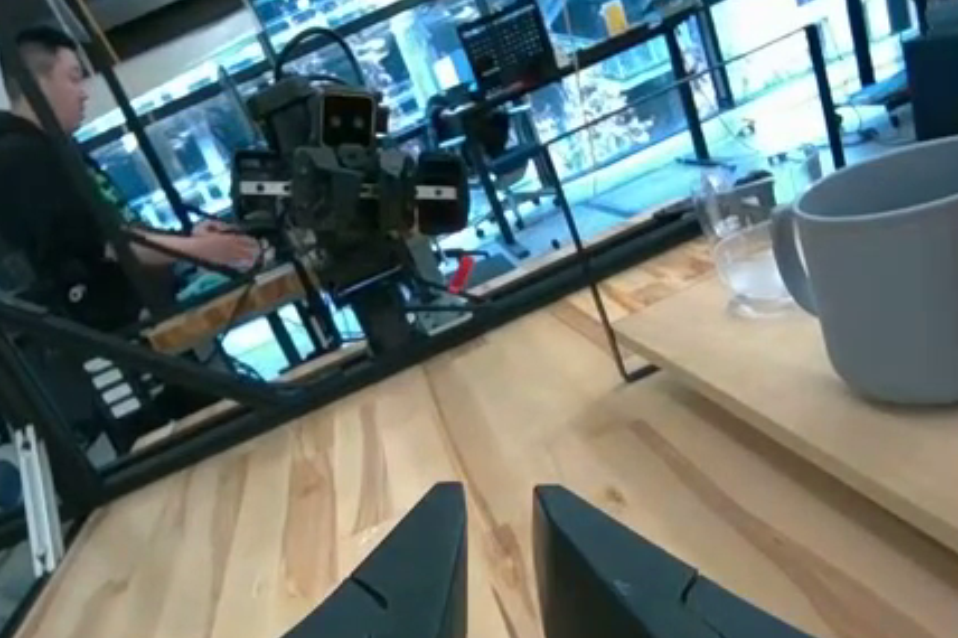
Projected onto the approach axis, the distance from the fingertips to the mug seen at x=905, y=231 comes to 169 mm.
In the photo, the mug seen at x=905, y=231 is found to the right of the gripper.
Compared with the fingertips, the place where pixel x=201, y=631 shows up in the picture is lower.
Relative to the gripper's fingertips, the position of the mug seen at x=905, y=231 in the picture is higher.
